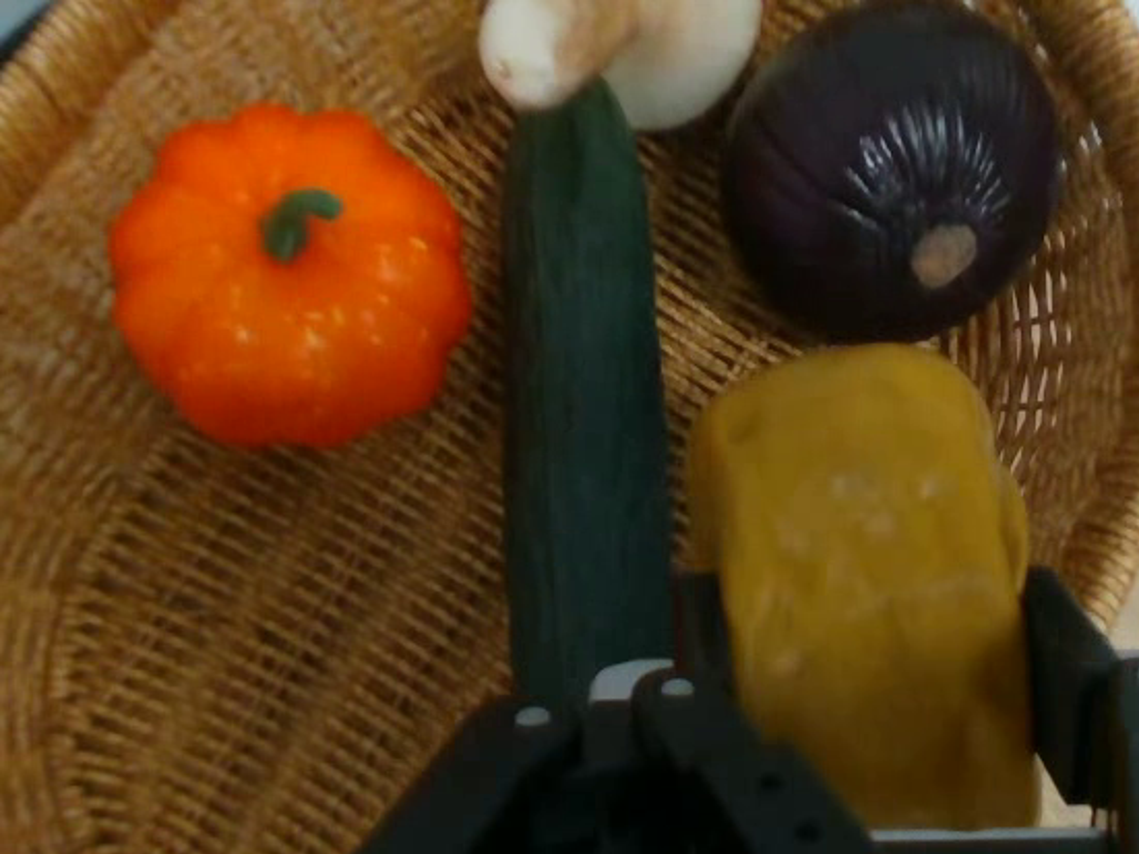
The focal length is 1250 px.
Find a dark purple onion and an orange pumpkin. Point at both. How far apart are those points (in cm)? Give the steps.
Dark purple onion: pixel (891, 166), depth: about 27.7 cm
Orange pumpkin: pixel (292, 271), depth: about 27.3 cm
Difference across the image: about 13.3 cm
Depth difference = 27.7 - 27.3 = 0.4 cm
Distance = sqrt(difference across the image^2 + depth difference^2) = sqrt(13.3^2 + 0.4^2) = 13.3 cm
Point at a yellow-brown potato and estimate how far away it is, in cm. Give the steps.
Position in the image: (867, 569)
Edge pixels: (720, 595), (1023, 583)
Size in the image = sqrt((1023 - 720)^2 + (595 - 583)^2) = 303 px
Physical size: about 4.4 cm
Depth = focal length * physical size / size in the image = 1250 * 4.4 / 303 = 18.2 cm
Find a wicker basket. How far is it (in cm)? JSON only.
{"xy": [187, 683], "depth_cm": 31.5}
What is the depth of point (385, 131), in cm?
33.6
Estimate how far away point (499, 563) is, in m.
0.325
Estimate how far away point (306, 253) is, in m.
0.274
